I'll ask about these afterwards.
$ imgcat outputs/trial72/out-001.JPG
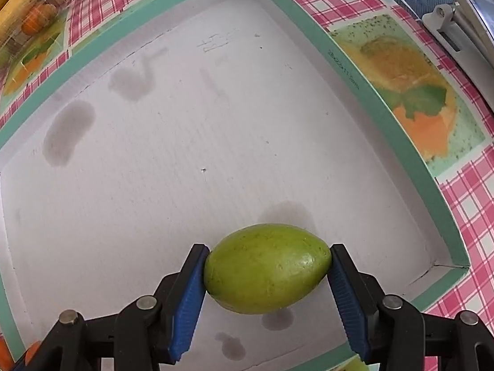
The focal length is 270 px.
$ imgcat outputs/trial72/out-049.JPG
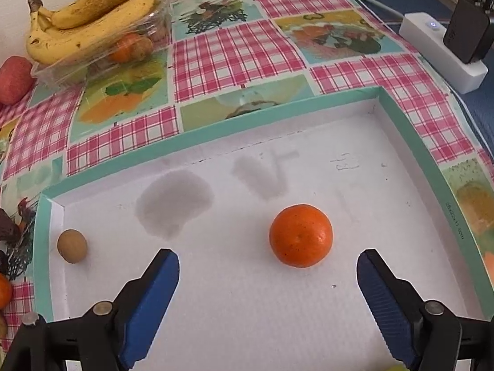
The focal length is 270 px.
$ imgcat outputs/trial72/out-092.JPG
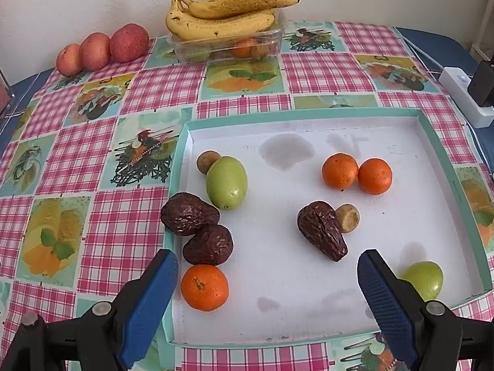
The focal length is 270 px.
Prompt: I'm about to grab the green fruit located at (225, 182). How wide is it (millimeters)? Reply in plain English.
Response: In reality, the green fruit located at (225, 182) is 38 millimeters wide.

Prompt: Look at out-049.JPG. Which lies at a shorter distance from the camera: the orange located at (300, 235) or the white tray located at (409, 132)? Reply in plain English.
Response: Of the orange located at (300, 235) and the white tray located at (409, 132), the lower depth value goes to the orange.

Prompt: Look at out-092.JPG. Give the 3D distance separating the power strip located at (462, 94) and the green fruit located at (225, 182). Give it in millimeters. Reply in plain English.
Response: In the real scene, the power strip located at (462, 94) and the green fruit located at (225, 182) are separated by 374 millimeters, point to point.

